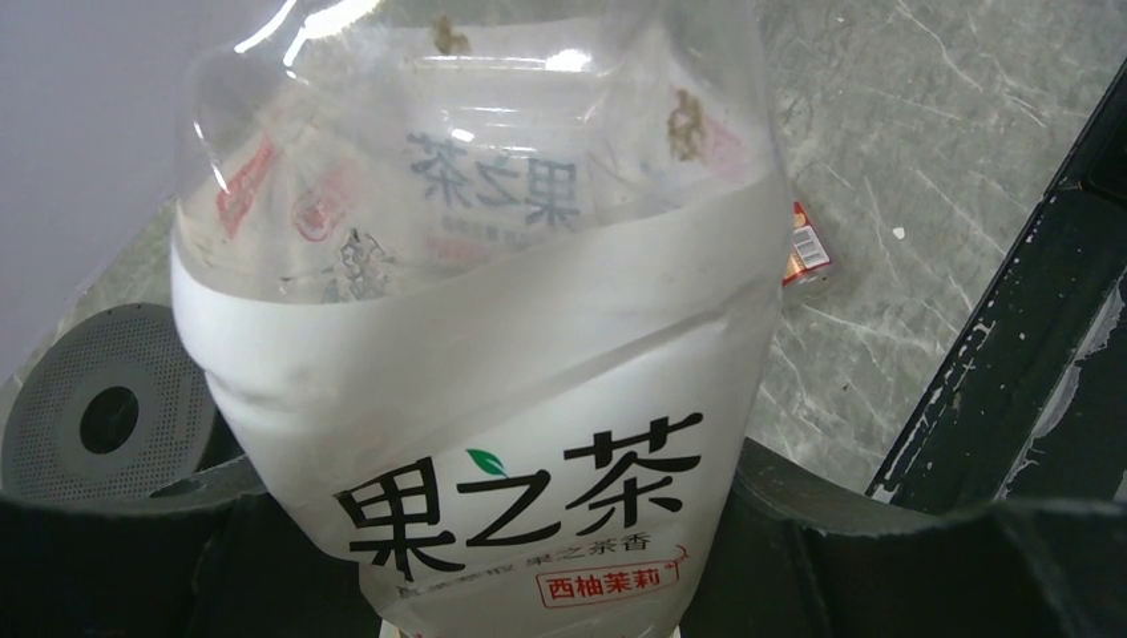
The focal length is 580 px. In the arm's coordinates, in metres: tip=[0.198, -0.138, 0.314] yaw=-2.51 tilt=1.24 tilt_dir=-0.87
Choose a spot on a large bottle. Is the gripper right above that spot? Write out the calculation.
Large bottle: at (505, 399)
Where the gripper would land: (538, 389)
Error right in the picture: about 0.016 m (measured parallel to the ground, though from here the point appears left of the landing spot)
Error up in the picture: about -0.020 m
Picture right, in the arm's axes = (cos(yaw), sin(yaw)) = (cos(-2.51), sin(-2.51)) = (-0.807, -0.590)
Picture up, in the arm's axes = (-sin(yaw), cos(yaw)) = (0.590, -0.807)
Move = error right * picture right + error up * picture up = 0.016 * (-0.807, -0.590) + (-0.020) * (0.590, -0.807) = (-0.025, 0.007) m
New position = tip + move = (0.198, -0.138) + (-0.025, 0.007) = (0.173, -0.131) m
Distance to move = sqrt((-0.025)^2 + 0.007^2) = 0.026 m
Lined up (within 0.02 m)? 0.026 >= 0.02, so no
